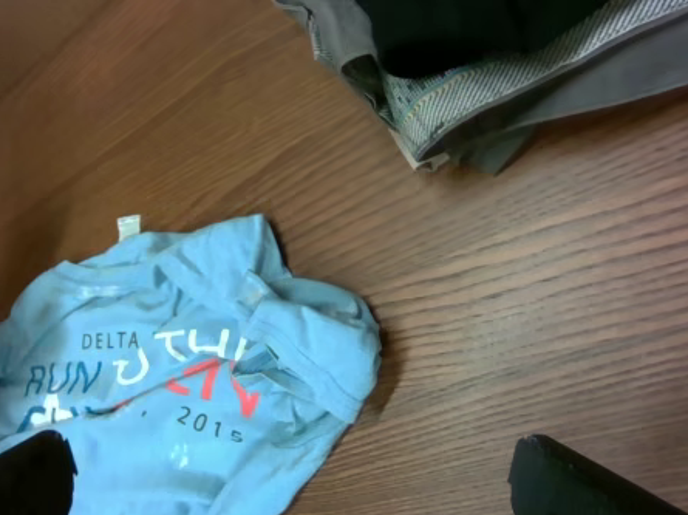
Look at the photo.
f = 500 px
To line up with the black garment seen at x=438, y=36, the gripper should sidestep right.
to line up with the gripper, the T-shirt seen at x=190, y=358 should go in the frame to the right.
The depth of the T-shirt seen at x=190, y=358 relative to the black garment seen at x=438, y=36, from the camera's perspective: farther.
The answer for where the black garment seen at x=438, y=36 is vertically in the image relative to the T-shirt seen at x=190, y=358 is up.
